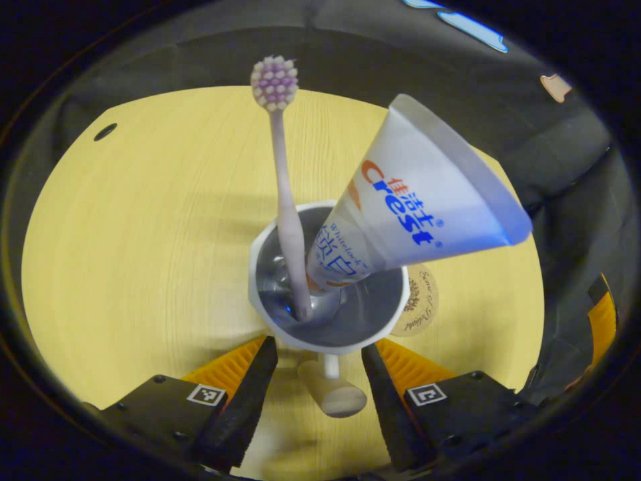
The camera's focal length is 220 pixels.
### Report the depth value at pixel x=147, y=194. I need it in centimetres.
16.9 cm.

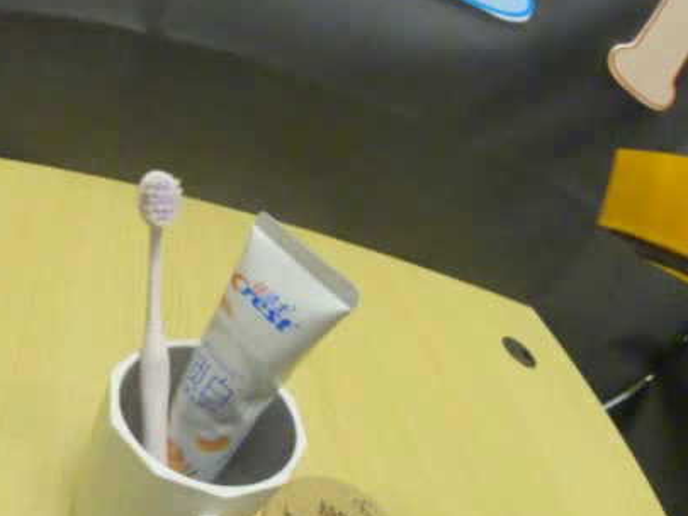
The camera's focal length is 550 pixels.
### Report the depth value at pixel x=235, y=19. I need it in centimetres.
53.4 cm.

